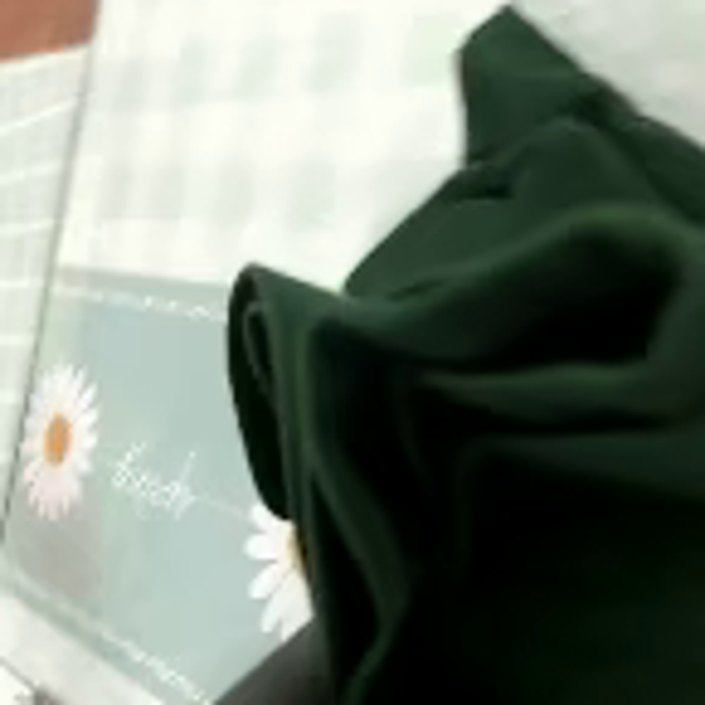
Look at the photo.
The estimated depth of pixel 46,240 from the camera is 0.890 metres.
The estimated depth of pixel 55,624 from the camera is 0.791 metres.
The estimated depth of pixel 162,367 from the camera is 0.729 metres.
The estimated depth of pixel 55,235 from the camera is 0.876 metres.
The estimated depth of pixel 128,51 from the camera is 0.830 metres.
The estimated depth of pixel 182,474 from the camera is 0.694 metres.
